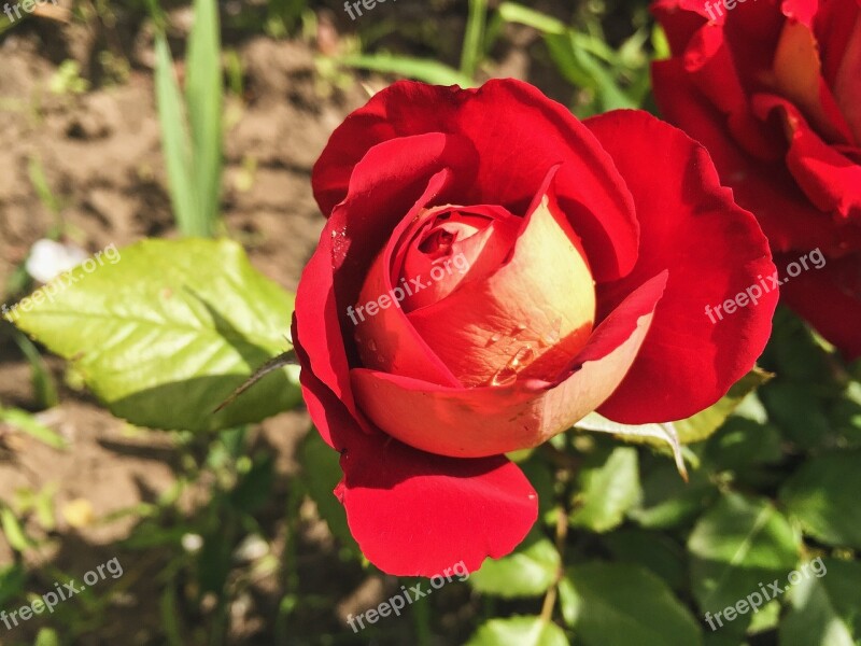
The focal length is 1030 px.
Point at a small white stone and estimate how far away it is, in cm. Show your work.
Position in the image: (53, 260)
Edges: (25, 266), (85, 252)
Size in pixels = √((85 - 25)² + (266 - 252)²) = 62 px
Actual size ≈ 2.2 cm
Depth = focal length · actual size / size in pixels = 1030 · 2.2 / 62 = 36.5 cm
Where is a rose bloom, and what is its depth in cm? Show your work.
Position in the image: (508, 304)
Edges: (336, 493), (685, 136)
Size in pixels = √((685 - 336)² + (493 - 136)²) = 499 px
Actual size ≈ 8.7 cm
Depth = focal length · actual size / size in pixels = 1030 · 8.7 / 499 = 18.0 cm
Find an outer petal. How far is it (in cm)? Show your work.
Position in the image: (500, 159)
Edges: (352, 114), (630, 198)
Size in pixels = √((630 - 352)² + (198 - 114)²) = 290 px
Actual size ≈ 5.2 cm
Depth = focal length · actual size / size in pixels = 1030 · 5.2 / 290 = 18.5 cm
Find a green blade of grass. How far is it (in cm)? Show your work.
Position in the image: (174, 141)
Edges: (159, 33), (189, 234)
Size in pixels = √((189 - 159)² + (234 - 33)²) = 203 px
Actual size ≈ 6.0 cm
Depth = focal length · actual size / size in pixels = 1030 · 6.0 / 203 = 30.4 cm
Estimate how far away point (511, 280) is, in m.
0.171
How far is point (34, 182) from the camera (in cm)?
37.9
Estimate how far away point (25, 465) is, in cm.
35.9
